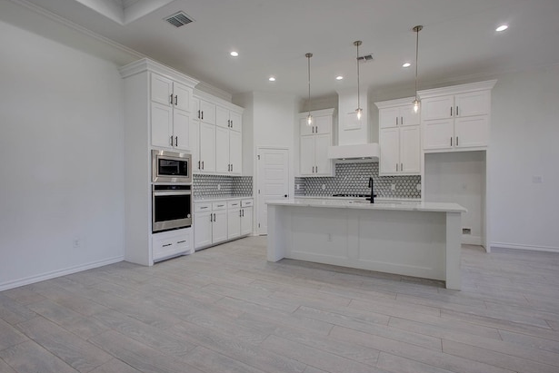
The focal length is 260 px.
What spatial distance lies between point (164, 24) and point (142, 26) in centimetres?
31

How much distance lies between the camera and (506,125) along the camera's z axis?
4.87m

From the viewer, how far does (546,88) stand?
4627mm

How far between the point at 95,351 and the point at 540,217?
21.5 ft

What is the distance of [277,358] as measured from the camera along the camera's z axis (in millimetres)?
1744

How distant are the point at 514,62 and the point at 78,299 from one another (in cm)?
708

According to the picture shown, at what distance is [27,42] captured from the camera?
9.87ft

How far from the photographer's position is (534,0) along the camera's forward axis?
3015 millimetres

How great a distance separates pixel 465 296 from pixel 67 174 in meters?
4.87

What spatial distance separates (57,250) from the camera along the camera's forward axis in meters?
3.26

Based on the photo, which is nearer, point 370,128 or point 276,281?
point 276,281

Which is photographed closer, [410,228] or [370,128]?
[410,228]

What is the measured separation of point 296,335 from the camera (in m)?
2.01

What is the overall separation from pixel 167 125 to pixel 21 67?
1658 mm

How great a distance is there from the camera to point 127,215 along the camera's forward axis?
3920 millimetres

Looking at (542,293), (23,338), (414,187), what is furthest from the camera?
(414,187)

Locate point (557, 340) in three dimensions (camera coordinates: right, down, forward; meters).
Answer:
(2.05, 1.14, 1.96)

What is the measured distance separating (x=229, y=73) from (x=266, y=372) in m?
4.83

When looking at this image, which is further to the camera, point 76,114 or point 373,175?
point 373,175

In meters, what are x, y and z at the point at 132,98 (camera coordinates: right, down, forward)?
(-2.19, -1.31, 3.87)

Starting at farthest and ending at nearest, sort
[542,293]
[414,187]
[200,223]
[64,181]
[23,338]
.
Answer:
1. [414,187]
2. [200,223]
3. [64,181]
4. [542,293]
5. [23,338]

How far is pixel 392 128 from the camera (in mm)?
5389

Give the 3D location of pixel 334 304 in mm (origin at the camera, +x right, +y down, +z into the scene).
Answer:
(526, 1142, 2532)
